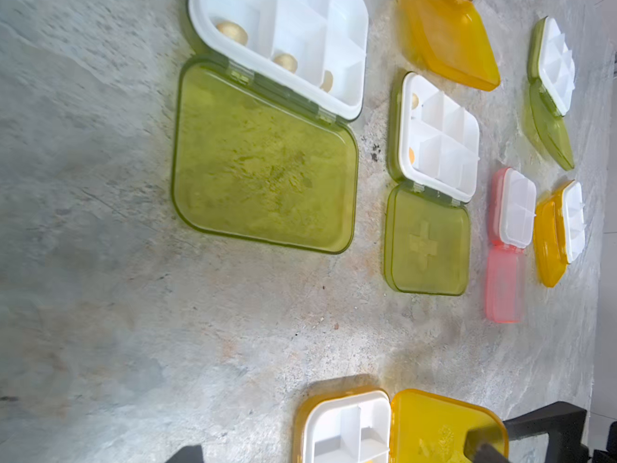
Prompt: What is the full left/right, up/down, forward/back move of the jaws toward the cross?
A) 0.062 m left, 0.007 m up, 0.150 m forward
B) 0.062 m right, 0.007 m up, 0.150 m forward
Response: B

